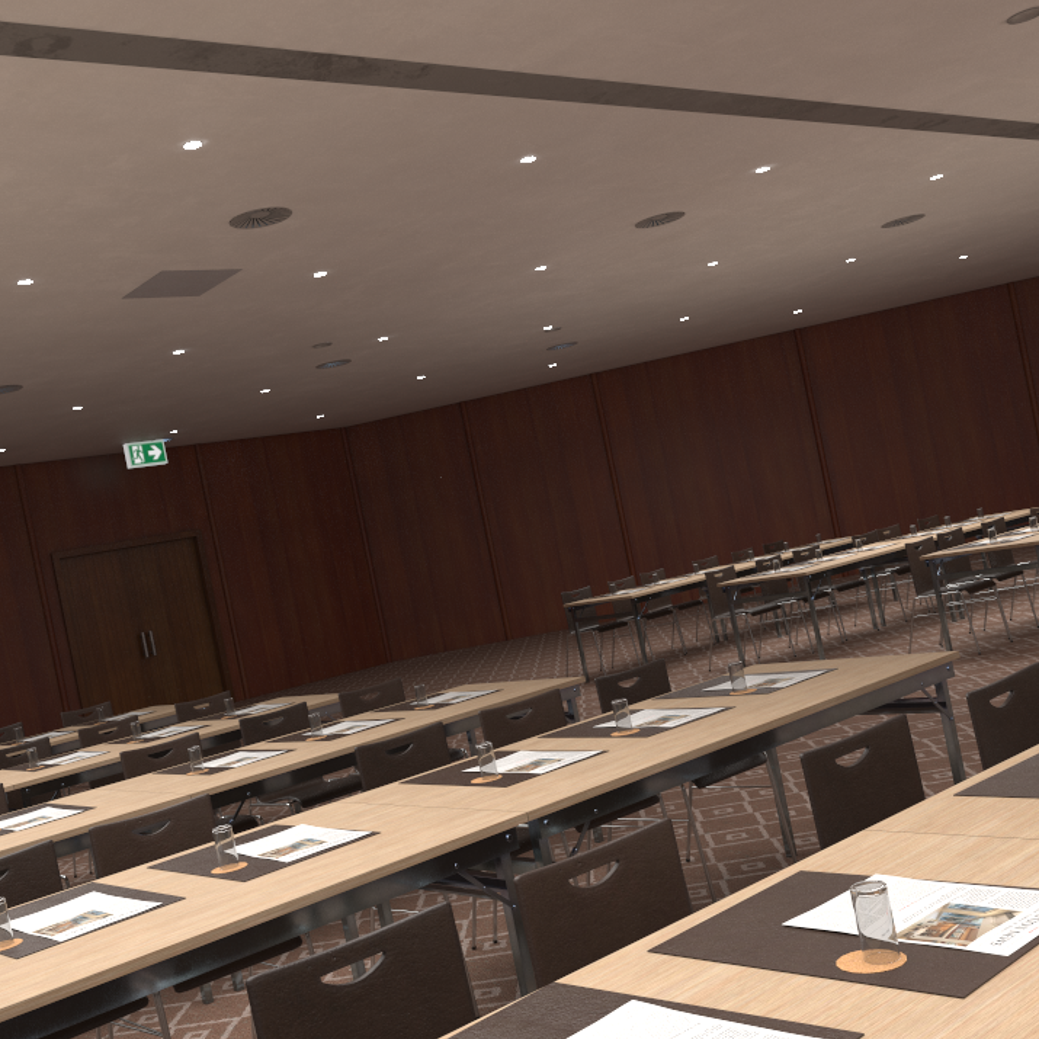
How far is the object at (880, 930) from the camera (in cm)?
196.2
